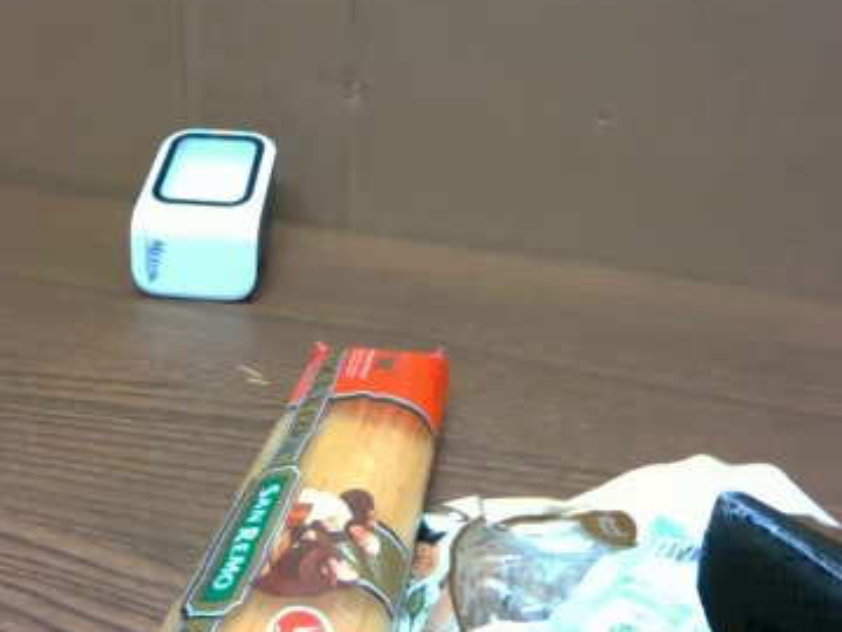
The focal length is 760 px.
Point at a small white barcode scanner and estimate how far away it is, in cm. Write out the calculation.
Position in the image: (204, 209)
Edge pixels: (135, 209), (270, 218)
Apparent size = √((270 − 135)² + (218 − 209)²) = 135 px
Actual size ≈ 9.5 cm
Depth = focal length × actual size ÷ apparent size = 760 × 9.5 ÷ 135 = 53.5 cm
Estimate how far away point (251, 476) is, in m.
0.341
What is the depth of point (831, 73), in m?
0.522
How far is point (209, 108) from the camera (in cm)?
66.5
